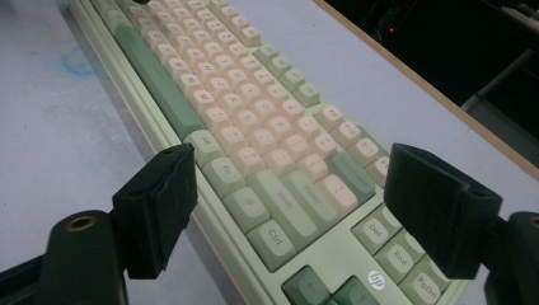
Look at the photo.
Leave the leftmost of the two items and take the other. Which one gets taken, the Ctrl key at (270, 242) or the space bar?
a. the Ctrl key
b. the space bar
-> a
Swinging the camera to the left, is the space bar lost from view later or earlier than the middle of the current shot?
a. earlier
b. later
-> b
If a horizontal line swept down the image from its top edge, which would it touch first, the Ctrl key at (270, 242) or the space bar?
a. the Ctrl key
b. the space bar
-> b
